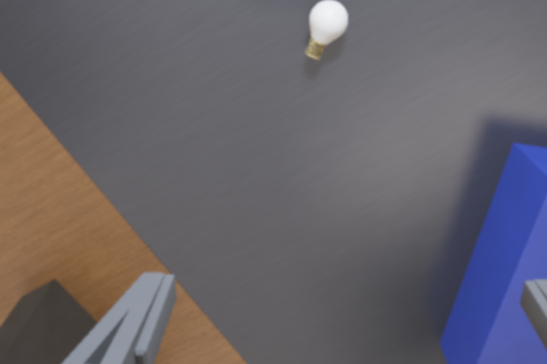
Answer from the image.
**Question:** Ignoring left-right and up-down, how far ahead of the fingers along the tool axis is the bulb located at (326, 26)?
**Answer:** Looks like 25.9 centimeters.

